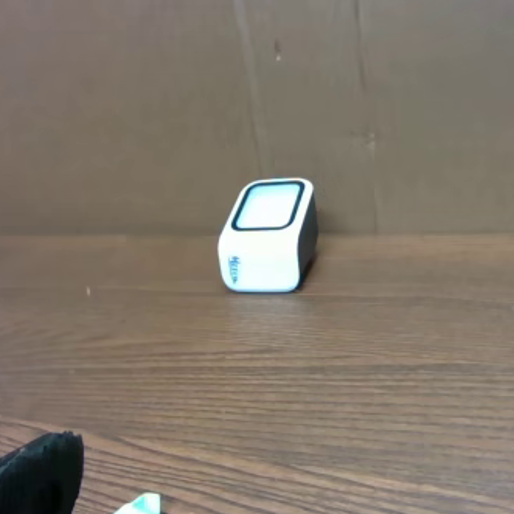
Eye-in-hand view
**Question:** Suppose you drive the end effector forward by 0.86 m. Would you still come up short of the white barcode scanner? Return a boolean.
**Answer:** False

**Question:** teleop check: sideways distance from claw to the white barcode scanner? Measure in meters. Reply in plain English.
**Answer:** Should be 0.057 m to the left.

